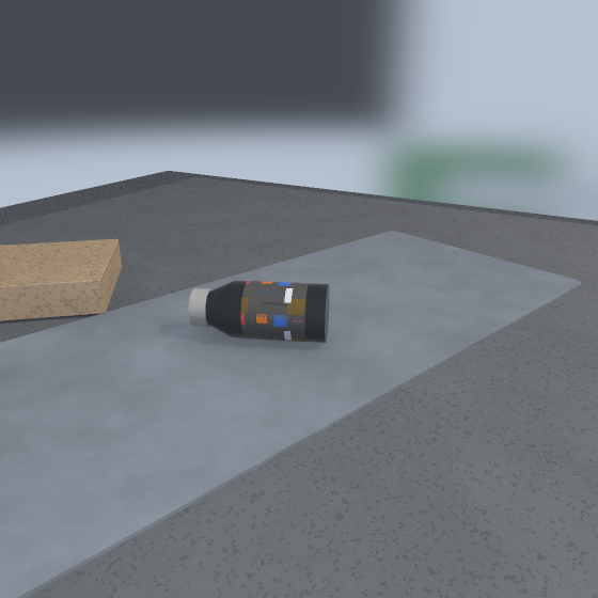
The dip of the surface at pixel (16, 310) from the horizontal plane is 90°.
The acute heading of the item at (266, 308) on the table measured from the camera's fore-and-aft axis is 83°.
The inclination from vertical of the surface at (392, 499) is 90°.
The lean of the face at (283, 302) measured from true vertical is 41°.
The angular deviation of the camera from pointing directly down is 67°.
